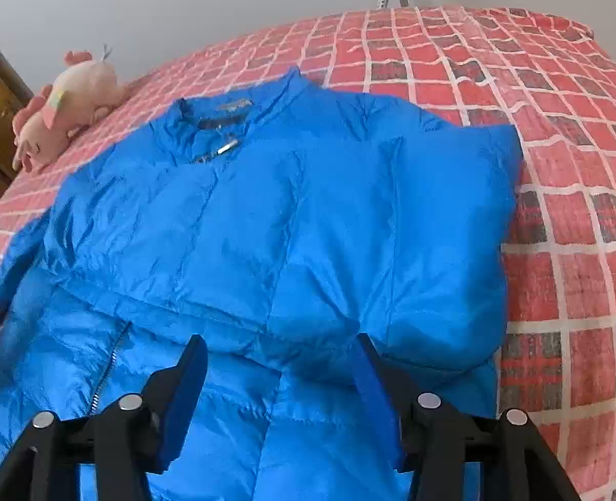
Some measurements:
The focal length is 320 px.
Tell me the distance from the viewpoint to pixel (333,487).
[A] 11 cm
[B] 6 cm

[A]

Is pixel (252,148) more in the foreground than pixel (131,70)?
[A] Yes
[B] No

[A]

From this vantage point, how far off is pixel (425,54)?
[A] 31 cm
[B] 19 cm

[A]

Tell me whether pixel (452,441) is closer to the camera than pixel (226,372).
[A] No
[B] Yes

[B]

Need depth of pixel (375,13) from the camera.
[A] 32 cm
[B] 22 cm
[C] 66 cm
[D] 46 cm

[D]

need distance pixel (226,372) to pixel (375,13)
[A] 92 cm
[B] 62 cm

[B]

